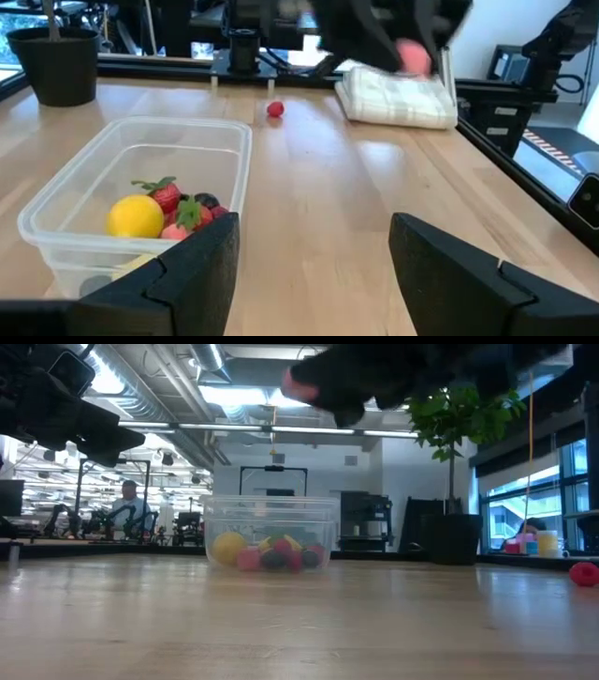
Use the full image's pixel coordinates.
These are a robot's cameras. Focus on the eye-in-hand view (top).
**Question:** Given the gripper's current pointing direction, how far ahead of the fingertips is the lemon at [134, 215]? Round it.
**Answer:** ~0.15 metres

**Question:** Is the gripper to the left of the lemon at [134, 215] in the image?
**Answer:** no

